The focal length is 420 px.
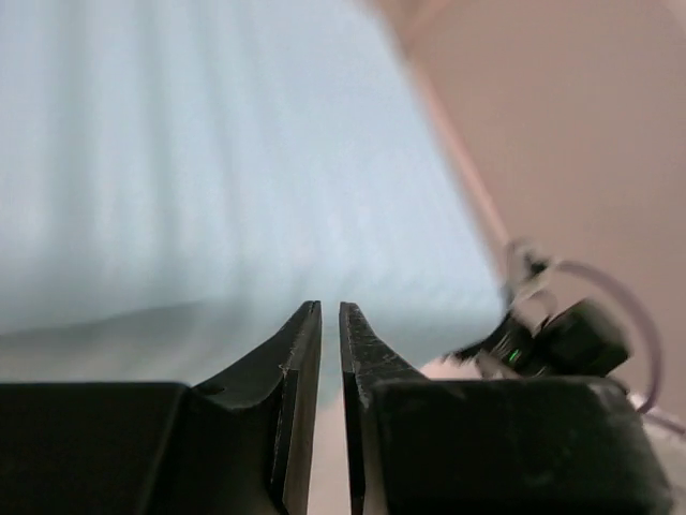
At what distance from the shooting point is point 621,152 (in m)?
0.72

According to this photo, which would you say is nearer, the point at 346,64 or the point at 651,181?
the point at 346,64

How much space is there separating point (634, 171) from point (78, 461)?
34.62 inches

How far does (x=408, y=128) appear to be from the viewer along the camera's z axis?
37.0 cm

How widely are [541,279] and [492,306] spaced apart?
0.16m

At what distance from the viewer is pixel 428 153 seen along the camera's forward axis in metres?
0.37

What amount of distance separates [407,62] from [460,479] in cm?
104.9

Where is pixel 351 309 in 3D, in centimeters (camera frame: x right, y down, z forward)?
(0.3, 1.6, 13.2)

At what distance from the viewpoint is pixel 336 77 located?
32.5cm

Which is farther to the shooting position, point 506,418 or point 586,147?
point 586,147

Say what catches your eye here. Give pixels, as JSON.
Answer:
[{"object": "luggage", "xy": [214, 161]}]

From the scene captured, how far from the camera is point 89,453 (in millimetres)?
30

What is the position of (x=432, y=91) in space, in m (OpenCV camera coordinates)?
(0.201, -0.376, 0.928)

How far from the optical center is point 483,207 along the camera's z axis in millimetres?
884

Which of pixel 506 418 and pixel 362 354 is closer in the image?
pixel 506 418

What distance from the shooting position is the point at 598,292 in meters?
0.77

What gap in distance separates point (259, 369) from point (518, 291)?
42.9cm

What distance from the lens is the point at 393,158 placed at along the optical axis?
0.33 m
